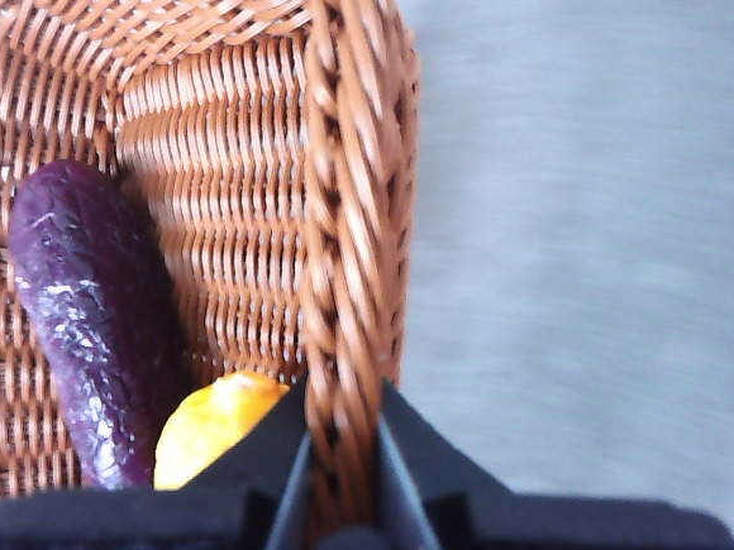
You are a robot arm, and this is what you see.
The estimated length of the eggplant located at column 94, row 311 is 0.11 m.
